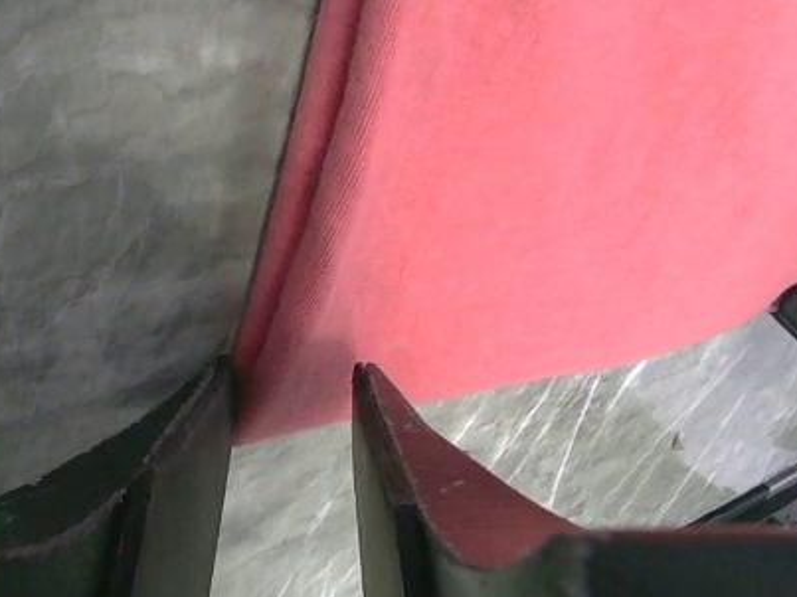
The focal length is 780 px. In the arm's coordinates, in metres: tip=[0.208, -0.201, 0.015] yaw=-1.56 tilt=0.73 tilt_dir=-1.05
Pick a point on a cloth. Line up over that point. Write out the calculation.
Cloth: at (629, 48)
Going straight down, the gripper lands at: (281, 373)
Gap right in the image: about 0.085 m
Gap up in the image: about 0.051 m
Image right, in the arm's axes = (cos(yaw), sin(yaw)) = (cos(-1.56), sin(-1.56)) = (0.011, -1.000)
Image up, in the arm's axes = (-sin(yaw), cos(yaw)) = (1.000, 0.011)
Move = gap right * image right + gap up * image up = 0.085 * (0.011, -1.000) + 0.051 * (1.000, 0.011) = (0.052, -0.084) m
Goal = tip + move = (0.208, -0.201) + (0.052, -0.084) = (0.260, -0.285) m
Length of the move = sqrt(0.052^2 + (-0.084)^2) = 0.099 m
Lined up before moving (within 0.02 m)? 0.099 >= 0.02, so no
